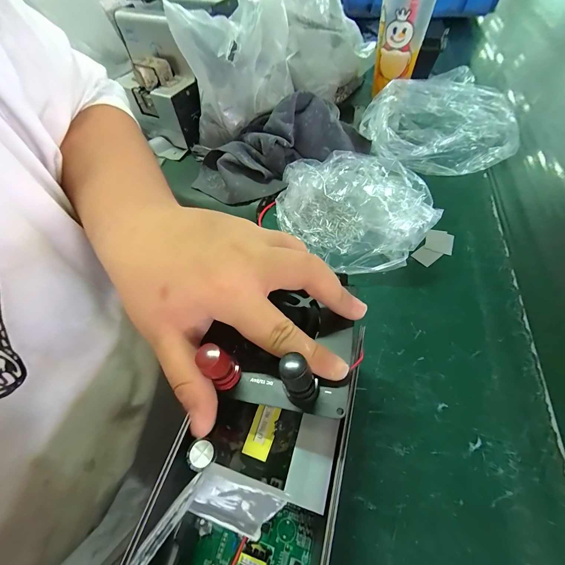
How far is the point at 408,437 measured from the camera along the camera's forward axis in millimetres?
217

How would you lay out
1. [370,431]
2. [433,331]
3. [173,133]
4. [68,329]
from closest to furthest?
[68,329]
[370,431]
[433,331]
[173,133]

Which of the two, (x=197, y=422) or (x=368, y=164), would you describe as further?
(x=368, y=164)

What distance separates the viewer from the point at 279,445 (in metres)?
0.17

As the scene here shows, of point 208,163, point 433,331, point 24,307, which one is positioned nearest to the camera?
point 24,307

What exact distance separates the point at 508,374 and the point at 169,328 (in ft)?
0.90

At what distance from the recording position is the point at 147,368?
0.24 metres

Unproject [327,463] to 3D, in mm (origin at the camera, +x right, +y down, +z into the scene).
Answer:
(26, 103, 160)

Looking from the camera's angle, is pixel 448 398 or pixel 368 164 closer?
pixel 448 398

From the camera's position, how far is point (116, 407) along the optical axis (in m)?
0.22

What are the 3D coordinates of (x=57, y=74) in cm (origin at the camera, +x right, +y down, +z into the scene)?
(-17.0, -15.8, 21.2)

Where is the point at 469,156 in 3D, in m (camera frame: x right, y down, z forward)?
(0.251, -0.169, 0.375)

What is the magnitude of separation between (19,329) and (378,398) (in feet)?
0.83

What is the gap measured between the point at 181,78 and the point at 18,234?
35.8 cm

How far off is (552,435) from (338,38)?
0.60 metres

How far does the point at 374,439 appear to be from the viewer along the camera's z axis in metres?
0.22

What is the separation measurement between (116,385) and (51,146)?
184 mm

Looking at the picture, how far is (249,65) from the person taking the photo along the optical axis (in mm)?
355

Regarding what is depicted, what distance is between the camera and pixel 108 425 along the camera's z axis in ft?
0.71

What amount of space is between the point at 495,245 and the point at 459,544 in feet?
0.92

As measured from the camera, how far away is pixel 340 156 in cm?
33.3

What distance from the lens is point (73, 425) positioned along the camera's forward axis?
0.20 metres

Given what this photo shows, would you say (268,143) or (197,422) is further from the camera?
(268,143)
